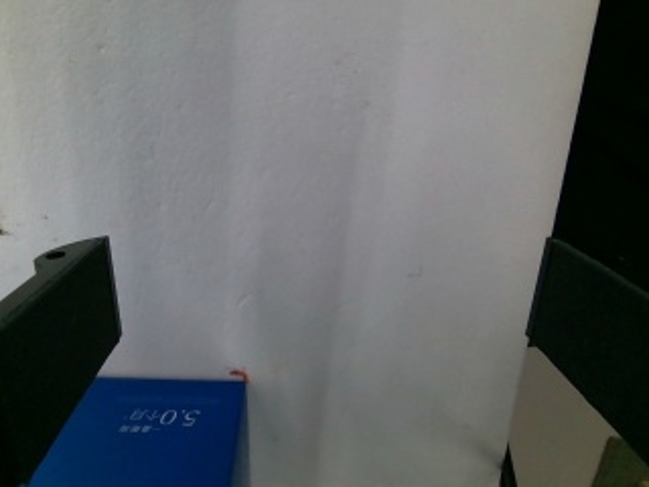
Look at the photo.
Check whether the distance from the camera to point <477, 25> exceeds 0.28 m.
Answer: Nope.
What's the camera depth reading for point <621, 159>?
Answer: It's 0.304 m away.
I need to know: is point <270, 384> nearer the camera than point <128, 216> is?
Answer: Nope.
